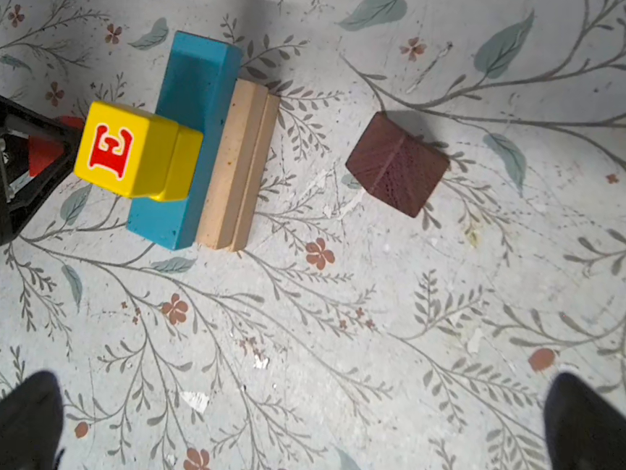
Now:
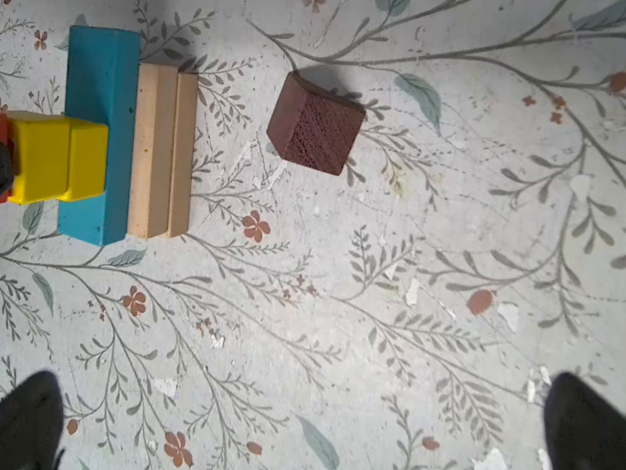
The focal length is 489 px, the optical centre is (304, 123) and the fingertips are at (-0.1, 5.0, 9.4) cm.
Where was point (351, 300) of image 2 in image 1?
[410, 340]
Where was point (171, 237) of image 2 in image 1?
[231, 251]
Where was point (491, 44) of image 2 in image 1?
[582, 121]
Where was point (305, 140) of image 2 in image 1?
[394, 179]
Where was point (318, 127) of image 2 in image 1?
[407, 169]
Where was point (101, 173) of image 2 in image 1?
[189, 178]
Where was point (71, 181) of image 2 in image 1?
[167, 182]
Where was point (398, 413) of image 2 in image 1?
[444, 457]
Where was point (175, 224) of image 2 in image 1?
[238, 238]
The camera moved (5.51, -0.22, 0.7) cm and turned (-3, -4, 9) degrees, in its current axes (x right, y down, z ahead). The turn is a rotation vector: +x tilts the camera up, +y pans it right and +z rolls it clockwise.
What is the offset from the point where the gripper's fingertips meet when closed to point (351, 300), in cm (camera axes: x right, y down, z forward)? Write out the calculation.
In image 1: (410, 340)
Lens distortion: small
With the camera's turn undone = (410, 340) rotated by (3, 4, -9) degrees = (475, 292)
Parallax in x = 475 - 351 = 124 px
Pixels from centre = 475 - 304 = 171 px
Depth = (focal length * move right - pixels from centre * move ahead) / parallax = (489 * 5.51 - 171 * 0.7) / 124 = (2694.39 - 119.7) / 124 = 2574.69 / 124 = 20.8 cm
Right of the camera ~ 2.0 cm
Down from the camera ~ 7.0 cm
Offset = (right, down, depth) - fingertips = (2.0, 7.0, 20.8) - (-0.1, 5.0, 9.4) = (2.1, 2.0, 11.4) cm
Between the fingers? no
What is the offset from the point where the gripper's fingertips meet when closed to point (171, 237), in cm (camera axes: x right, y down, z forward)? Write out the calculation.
In image 1: (231, 251)
Lens distortion: small
With the camera's turn undone = (231, 251) rotated by (3, 4, -9) degrees = (285, 230)
Parallax in x = 285 - 171 = 114 px
Pixels from centre = 285 - 304 = -19 px
Depth = (focal length * move right - pixels from centre * move ahead) / parallax = (489 * 5.51 - (-19) * 0.7) / 114 = (2694.39 - (-13.3)) / 114 = 2707.69 / 114 = 23.8 cm
Right of the camera ~ -6.4 cm
Down from the camera ~ 5.2 cm
Offset = (right, down, depth) - fingertips = (-6.4, 5.2, 23.8) - (-0.1, 5.0, 9.4) = (-6.3, 0.2, 14.4) cm
Between the fingers? no
